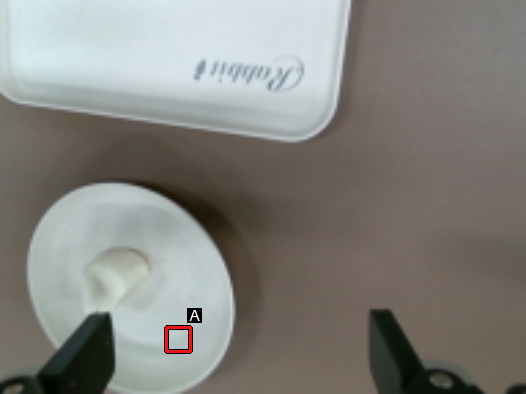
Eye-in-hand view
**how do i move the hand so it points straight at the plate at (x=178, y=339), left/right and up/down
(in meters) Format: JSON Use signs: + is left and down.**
{"left_m": 0.07, "down_m": 0.13}

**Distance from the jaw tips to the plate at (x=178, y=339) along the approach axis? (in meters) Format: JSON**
{"estimate_m": 0.22}

